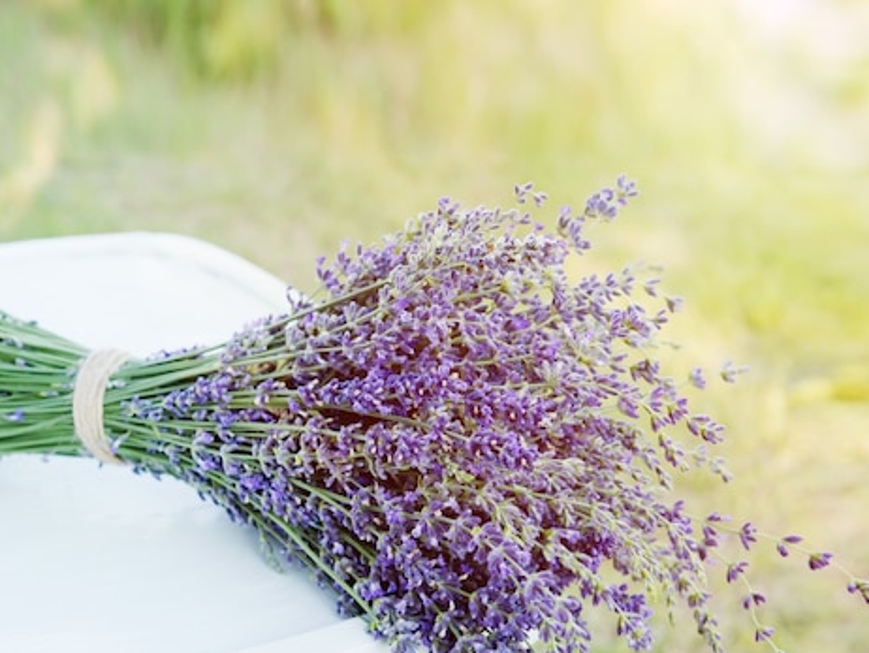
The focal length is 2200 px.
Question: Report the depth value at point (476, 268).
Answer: 906 mm.

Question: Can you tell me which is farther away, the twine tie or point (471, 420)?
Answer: The twine tie.

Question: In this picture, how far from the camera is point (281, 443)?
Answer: 925 mm.

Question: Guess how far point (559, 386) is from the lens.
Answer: 895 mm.

